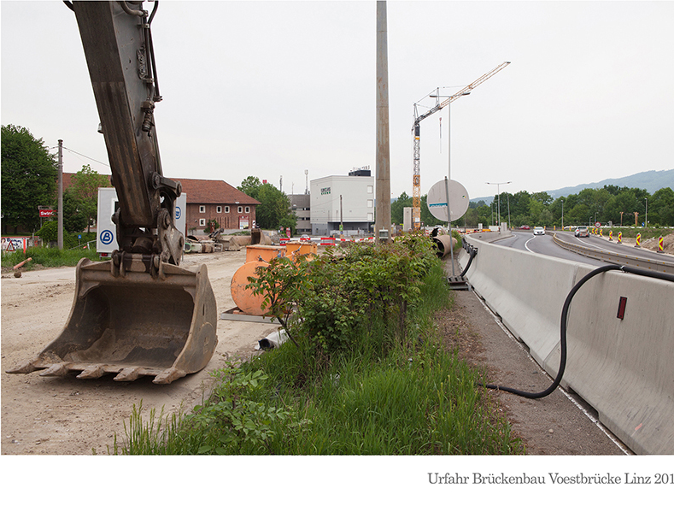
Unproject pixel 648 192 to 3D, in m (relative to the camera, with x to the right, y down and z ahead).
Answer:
(41.01, -7.92, 60.93)

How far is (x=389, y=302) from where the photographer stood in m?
5.92

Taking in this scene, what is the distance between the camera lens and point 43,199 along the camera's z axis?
91.4 feet

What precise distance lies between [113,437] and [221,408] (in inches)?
57.4

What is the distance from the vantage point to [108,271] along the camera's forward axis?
5583mm

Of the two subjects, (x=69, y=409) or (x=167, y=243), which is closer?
(x=69, y=409)

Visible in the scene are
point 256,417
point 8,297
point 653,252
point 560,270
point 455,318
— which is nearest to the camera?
point 256,417

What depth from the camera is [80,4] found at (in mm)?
4137

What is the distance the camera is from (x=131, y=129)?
4823 millimetres

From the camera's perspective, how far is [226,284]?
1439cm

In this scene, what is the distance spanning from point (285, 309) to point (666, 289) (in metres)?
3.53

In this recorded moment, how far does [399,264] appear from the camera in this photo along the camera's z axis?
5547 millimetres

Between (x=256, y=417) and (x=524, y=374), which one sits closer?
(x=256, y=417)

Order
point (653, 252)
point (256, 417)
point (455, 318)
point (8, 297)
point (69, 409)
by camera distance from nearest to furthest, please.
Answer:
point (256, 417), point (69, 409), point (455, 318), point (8, 297), point (653, 252)

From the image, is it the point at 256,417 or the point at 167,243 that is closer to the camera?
the point at 256,417

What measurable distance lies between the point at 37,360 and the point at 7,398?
0.43 m

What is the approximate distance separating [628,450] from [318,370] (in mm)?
2801

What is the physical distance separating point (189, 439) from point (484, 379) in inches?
97.6

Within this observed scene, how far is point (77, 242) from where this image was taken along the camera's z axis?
26.8 metres

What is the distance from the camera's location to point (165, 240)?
5.58 metres

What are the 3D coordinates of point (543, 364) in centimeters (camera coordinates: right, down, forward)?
(217, 117, 487)

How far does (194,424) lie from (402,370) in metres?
1.84

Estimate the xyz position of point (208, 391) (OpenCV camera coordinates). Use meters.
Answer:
(-1.36, 1.46, 4.93)
